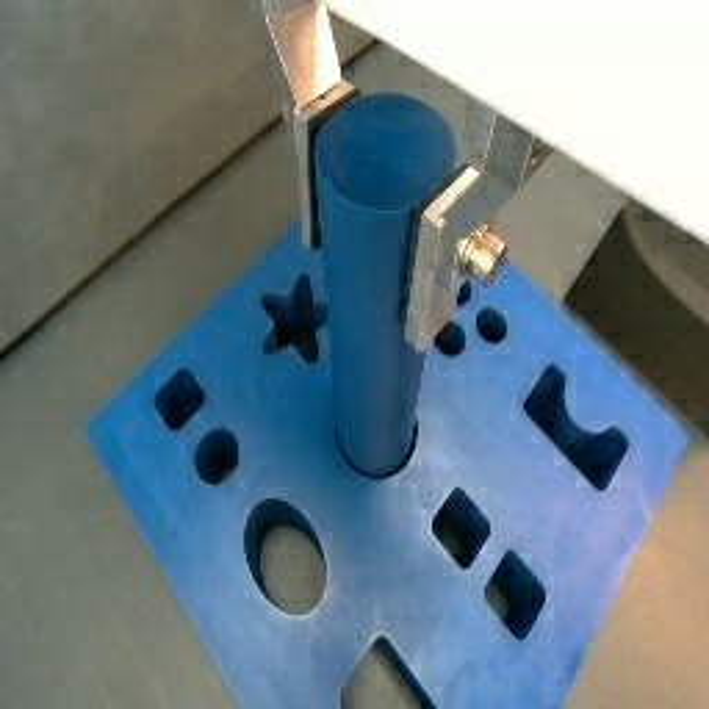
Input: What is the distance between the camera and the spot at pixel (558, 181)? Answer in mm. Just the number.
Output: 365
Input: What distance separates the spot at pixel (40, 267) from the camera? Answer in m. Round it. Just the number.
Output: 0.28
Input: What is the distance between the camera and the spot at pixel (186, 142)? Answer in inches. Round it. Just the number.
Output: 13
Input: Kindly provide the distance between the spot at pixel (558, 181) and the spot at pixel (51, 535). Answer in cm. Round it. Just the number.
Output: 42
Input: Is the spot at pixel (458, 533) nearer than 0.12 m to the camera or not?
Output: no
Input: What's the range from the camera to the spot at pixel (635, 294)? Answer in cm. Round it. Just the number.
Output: 27
